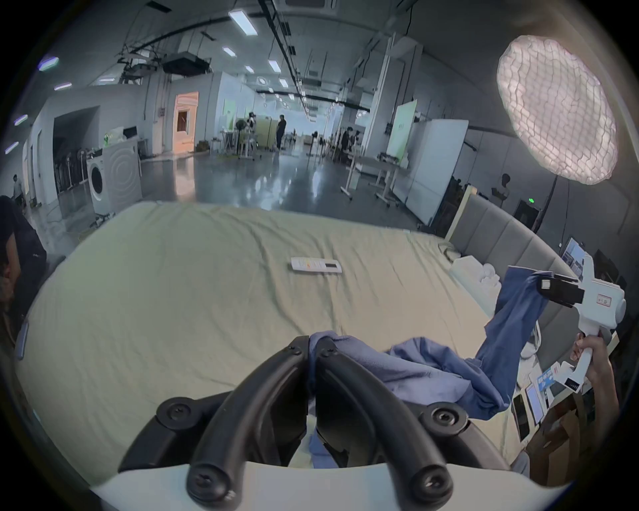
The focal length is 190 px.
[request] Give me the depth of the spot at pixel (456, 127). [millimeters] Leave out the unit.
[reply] 1866
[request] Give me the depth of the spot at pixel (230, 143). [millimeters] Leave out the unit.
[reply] 5031
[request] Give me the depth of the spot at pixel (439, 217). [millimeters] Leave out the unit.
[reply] 2488
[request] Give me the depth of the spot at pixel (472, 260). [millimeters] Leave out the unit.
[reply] 744
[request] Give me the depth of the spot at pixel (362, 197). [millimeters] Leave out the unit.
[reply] 3291
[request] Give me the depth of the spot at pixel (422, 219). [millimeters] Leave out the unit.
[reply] 2809
